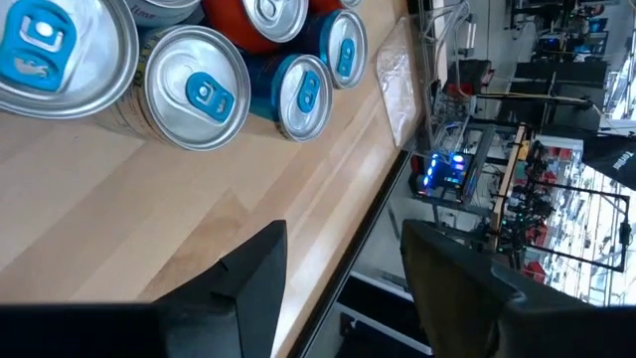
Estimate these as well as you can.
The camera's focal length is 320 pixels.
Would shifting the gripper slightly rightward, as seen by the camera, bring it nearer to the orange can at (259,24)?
no
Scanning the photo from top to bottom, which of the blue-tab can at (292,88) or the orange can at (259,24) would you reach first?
the orange can
